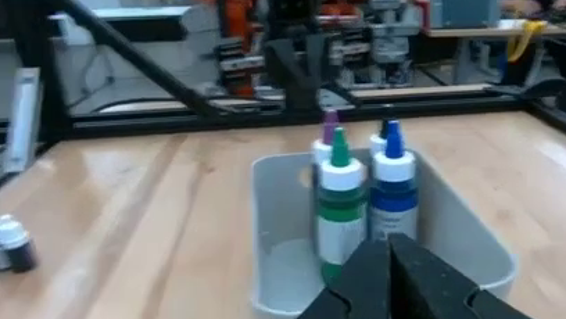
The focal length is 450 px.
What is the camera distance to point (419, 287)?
0.236 feet

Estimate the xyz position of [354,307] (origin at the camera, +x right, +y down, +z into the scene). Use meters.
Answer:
(0.011, 0.022, 0.067)

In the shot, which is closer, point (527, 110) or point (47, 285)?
point (47, 285)

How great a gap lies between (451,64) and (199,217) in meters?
2.411

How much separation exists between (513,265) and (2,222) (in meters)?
0.387

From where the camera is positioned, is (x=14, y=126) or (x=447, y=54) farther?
(x=447, y=54)

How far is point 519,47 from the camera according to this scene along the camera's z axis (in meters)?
2.092

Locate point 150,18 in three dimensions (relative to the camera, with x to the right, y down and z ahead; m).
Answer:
(-0.947, -1.025, 3.468)

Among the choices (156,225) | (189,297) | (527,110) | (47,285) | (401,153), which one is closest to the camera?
(401,153)

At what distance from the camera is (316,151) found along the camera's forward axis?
33.7cm

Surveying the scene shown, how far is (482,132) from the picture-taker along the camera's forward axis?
612mm

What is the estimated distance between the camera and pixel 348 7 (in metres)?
2.093

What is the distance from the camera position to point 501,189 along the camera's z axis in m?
0.453

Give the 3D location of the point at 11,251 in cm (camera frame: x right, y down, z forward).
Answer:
(-21.5, 7.5, 39.0)

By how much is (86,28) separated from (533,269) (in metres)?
0.623

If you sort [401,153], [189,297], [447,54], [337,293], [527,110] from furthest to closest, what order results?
1. [447,54]
2. [527,110]
3. [189,297]
4. [401,153]
5. [337,293]

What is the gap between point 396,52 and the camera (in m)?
2.150

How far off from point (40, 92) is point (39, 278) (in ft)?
1.196

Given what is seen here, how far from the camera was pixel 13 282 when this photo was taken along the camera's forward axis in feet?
1.269

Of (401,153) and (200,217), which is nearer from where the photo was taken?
(401,153)

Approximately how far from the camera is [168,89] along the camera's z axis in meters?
0.683

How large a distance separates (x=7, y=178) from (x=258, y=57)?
1.119ft

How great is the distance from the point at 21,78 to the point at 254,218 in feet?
1.583
